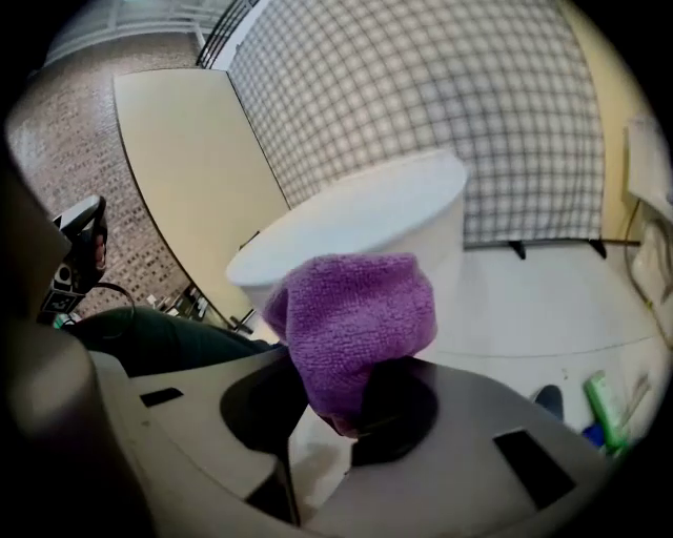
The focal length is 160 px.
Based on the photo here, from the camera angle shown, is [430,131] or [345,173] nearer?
[430,131]

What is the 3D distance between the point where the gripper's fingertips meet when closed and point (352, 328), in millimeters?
51

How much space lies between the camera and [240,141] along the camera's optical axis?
838 millimetres

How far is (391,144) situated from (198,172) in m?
1.02

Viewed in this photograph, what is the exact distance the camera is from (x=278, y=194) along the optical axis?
3.668ft

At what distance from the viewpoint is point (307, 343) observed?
66mm

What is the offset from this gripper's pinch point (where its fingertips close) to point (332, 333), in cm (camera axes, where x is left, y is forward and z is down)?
(-0.6, -4.1, -2.4)

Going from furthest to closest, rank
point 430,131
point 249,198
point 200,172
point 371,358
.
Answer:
1. point 249,198
2. point 200,172
3. point 430,131
4. point 371,358

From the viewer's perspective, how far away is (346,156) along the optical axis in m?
0.71

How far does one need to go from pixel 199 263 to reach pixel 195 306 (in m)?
0.22

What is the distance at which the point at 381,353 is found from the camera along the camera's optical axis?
64 millimetres

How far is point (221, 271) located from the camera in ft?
2.58

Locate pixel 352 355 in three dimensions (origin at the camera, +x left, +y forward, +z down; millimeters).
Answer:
(-8, 64, 39)

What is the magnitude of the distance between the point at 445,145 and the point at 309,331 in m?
0.80

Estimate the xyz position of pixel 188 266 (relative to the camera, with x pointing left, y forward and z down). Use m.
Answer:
(0.733, 0.638, -0.003)

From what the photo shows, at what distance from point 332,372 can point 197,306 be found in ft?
3.03

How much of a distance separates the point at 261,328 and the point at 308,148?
1043 mm

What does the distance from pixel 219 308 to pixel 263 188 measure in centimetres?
84.4

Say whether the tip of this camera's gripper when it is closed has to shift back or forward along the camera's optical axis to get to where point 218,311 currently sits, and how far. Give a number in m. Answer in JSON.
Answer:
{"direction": "forward", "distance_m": 0.646}

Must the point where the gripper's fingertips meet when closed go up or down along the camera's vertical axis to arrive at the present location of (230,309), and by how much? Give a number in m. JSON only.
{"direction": "down", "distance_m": 0.195}

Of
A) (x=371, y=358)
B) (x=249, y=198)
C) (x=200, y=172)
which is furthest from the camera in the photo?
(x=249, y=198)

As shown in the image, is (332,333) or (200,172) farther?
(200,172)

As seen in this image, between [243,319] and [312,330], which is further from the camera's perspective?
[243,319]

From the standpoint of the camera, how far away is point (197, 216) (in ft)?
2.21

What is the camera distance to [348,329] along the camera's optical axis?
65mm

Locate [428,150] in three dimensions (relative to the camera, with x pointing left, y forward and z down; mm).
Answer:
(-389, 512, -479)

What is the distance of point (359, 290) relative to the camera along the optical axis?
2.69 inches
